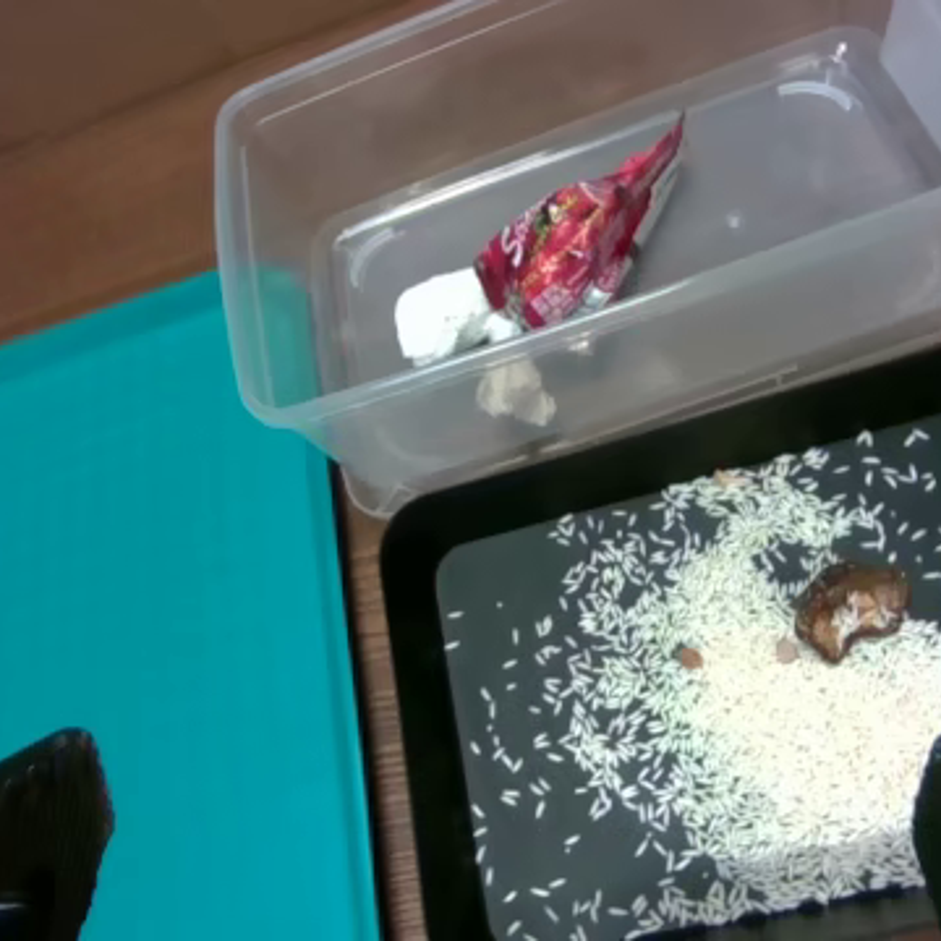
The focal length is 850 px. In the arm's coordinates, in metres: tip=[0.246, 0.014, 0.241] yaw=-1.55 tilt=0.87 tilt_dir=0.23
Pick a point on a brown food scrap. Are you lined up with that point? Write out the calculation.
Brown food scrap: at (856, 602)
Where the gripper would land, going straight down: (667, 822)
Gap right in the image: about 0.075 m
Gap up in the image: about 0.076 m
Image right, in the arm's axes = (cos(yaw), sin(yaw)) = (cos(-1.55), sin(-1.55)) = (0.021, -1.000)
Image up, in the arm's axes = (-sin(yaw), cos(yaw)) = (1.000, 0.021)
Move = gap right * image right + gap up * image up = 0.075 * (0.021, -1.000) + 0.076 * (1.000, 0.021) = (0.078, -0.073) m
Target = tip + move = (0.246, 0.014) + (0.078, -0.073) = (0.324, -0.059) m
Length of the move = sqrt(0.078^2 + (-0.073)^2) = 0.107 m
Lined up (within 0.02 m)? 0.107 >= 0.02, so no
